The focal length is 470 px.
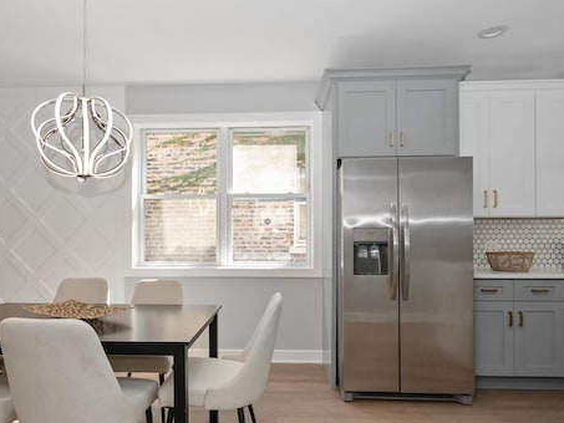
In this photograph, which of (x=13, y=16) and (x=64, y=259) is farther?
(x=64, y=259)

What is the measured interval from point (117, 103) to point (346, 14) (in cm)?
232

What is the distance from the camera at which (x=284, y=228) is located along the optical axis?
4.31m

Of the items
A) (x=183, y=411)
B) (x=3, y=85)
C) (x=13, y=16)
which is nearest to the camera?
(x=183, y=411)

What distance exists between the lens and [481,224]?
414cm

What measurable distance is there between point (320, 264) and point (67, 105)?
2.71 metres

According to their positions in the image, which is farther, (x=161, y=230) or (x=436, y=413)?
(x=161, y=230)

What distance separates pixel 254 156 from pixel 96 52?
62.7 inches

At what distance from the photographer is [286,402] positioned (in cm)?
323

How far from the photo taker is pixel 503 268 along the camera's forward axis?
149 inches

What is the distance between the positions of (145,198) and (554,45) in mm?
3453

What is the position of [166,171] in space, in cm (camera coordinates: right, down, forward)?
(-108, -38, 433)

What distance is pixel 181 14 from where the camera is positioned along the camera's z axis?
2849 mm

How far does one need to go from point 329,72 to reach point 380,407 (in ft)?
7.81

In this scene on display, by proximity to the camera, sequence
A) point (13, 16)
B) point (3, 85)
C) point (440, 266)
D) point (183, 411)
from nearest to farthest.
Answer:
point (183, 411)
point (13, 16)
point (440, 266)
point (3, 85)

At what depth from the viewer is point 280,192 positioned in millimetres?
4309

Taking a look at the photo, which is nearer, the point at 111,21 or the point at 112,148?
the point at 111,21

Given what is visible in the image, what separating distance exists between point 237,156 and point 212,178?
0.31 m

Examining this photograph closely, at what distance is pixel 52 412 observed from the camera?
166 cm

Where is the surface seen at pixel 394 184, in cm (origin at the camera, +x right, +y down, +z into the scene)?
(78, -19, 335)

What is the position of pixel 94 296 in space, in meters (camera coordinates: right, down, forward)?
(-1.31, 0.59, 3.21)

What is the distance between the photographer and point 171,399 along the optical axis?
6.85 ft

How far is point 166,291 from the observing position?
3.18 meters
